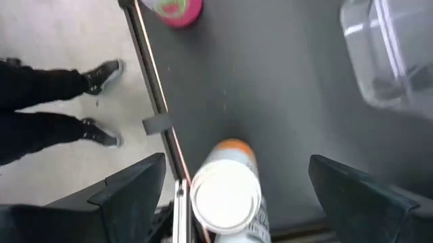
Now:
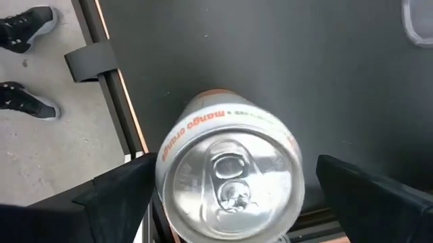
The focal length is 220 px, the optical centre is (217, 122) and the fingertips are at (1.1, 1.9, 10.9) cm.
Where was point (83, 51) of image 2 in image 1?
[153, 119]
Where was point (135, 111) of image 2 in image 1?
[181, 150]
